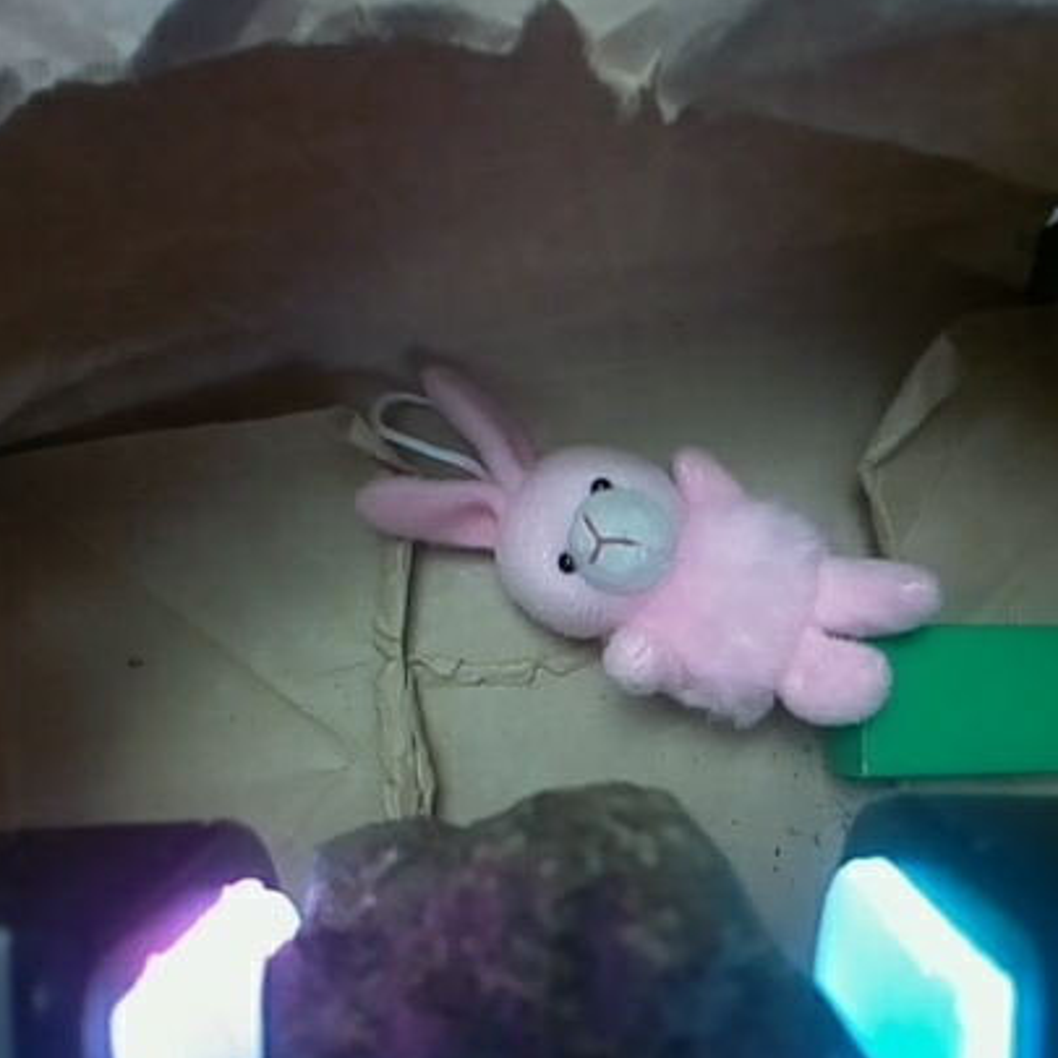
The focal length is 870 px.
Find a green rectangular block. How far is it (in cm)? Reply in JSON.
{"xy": [991, 701], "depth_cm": 17.5}
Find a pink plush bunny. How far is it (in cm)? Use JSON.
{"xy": [717, 596], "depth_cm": 16.5}
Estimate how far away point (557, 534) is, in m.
0.166
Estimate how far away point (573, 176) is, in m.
0.160
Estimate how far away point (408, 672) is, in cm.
19.0
